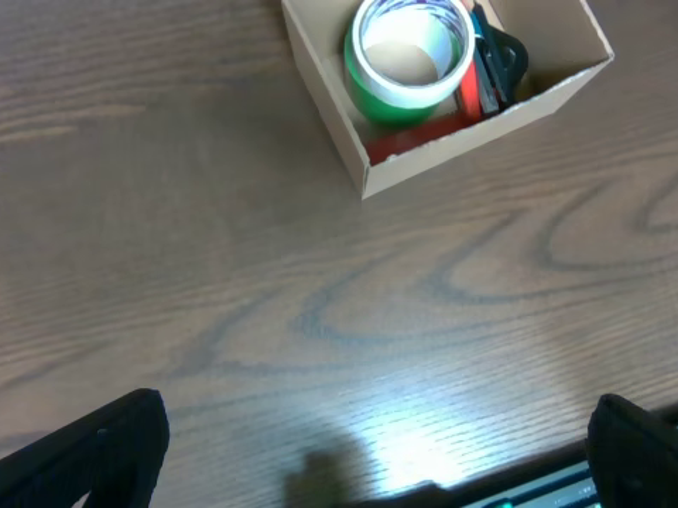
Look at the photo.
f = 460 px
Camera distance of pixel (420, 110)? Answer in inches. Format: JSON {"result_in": 13.5}
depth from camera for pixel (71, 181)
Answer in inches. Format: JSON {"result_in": 15.8}
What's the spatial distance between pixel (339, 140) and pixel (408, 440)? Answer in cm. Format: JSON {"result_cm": 24.8}
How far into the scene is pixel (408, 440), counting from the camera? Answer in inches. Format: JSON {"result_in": 14.5}
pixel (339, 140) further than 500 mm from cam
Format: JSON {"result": false}
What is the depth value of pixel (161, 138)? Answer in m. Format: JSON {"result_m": 0.403}
